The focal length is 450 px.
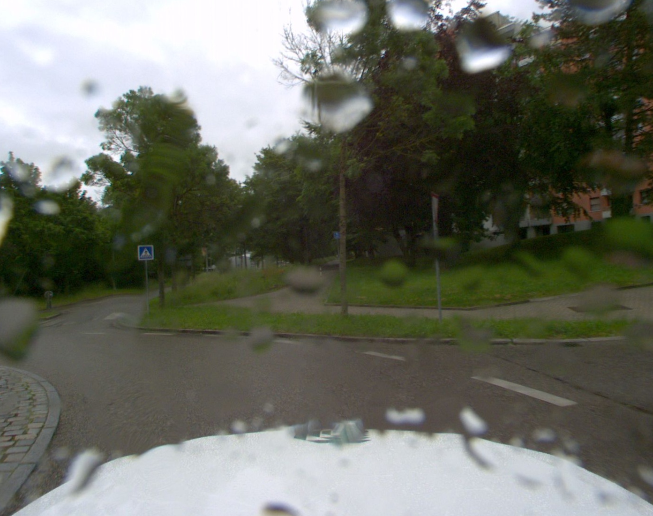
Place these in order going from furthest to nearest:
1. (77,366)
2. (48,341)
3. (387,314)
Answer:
(48,341) > (387,314) > (77,366)

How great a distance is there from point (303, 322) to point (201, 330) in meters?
3.63

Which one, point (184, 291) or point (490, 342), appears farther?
point (184, 291)

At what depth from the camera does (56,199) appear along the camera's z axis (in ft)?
127

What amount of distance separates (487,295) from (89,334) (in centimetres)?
1341

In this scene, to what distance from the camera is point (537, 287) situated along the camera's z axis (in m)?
14.4

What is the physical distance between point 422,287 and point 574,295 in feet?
15.3

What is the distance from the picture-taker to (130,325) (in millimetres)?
17202

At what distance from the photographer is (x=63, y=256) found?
38.3 meters

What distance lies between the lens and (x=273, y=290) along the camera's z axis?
86.9ft

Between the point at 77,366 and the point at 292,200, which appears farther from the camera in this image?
the point at 292,200

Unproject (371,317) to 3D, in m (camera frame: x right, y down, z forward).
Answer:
(1.11, 1.48, 11.46)

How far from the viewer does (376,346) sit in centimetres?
939

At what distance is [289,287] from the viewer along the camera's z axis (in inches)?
1081

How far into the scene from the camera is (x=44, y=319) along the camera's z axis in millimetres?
24415

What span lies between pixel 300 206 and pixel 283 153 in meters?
36.8

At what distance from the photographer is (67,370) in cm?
817

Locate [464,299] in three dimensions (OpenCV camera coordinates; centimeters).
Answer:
(419, 126, 1390)

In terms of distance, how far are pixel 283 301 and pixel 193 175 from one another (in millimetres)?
6468

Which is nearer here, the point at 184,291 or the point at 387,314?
the point at 387,314

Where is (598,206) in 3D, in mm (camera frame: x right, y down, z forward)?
(32736, -6131, 54976)

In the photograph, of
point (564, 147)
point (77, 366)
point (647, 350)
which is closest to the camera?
point (647, 350)

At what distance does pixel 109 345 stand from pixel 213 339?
2831mm
